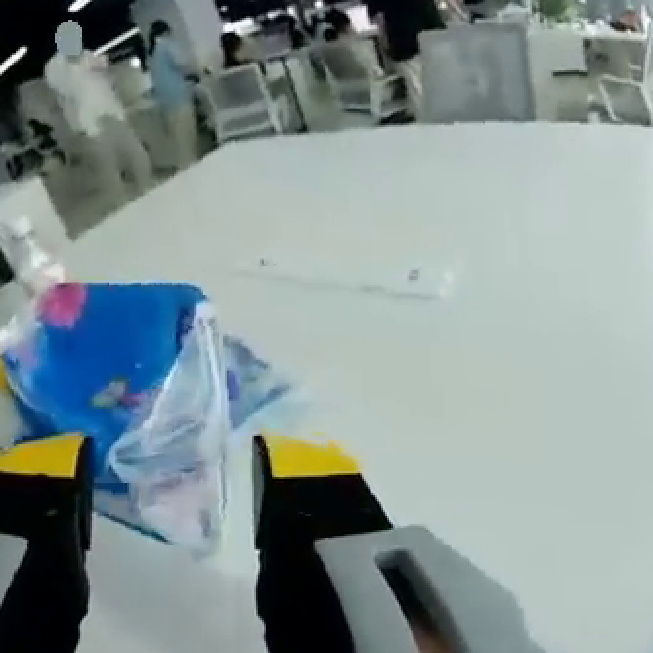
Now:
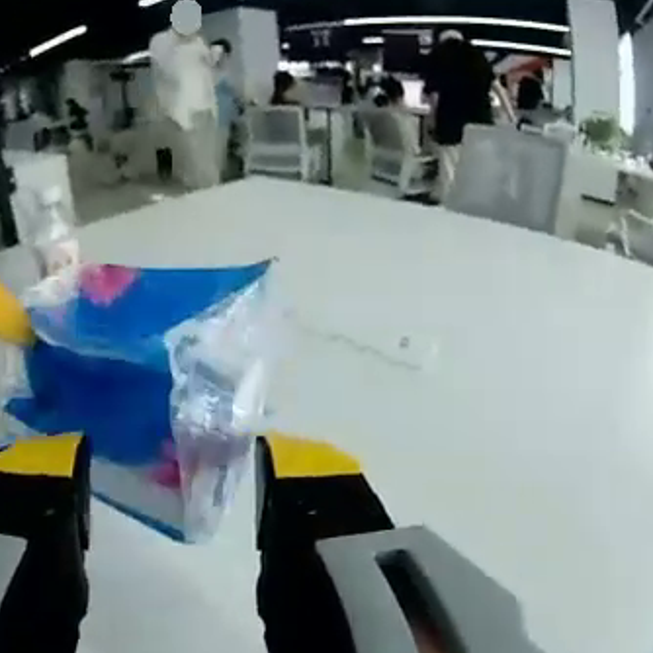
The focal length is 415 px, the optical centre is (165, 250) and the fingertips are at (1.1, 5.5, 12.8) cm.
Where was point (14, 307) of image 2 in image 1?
out of view
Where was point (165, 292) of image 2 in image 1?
[125, 311]
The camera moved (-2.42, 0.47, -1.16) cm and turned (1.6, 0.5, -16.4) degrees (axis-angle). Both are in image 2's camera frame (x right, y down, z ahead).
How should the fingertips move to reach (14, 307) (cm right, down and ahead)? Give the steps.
Same point in image 1: out of view, so can't triangulate
Depth by eye ~ 18.9 cm
Right of the camera ~ -7.3 cm
Down from the camera ~ 2.8 cm
From the fingertips = (right, down, depth) - fingertips = (-7.3, 2.8, 18.9) - (1.1, 5.5, 12.8) = (-8.4, -2.7, 6.1) cm
Between the fingers? no
